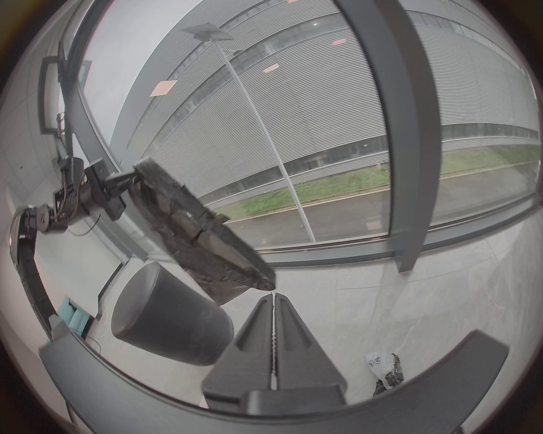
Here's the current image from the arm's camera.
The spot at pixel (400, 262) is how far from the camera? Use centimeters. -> ~42.3 centimeters.
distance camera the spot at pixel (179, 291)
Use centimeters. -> ~42.1 centimeters.
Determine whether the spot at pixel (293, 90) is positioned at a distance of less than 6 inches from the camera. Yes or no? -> No.
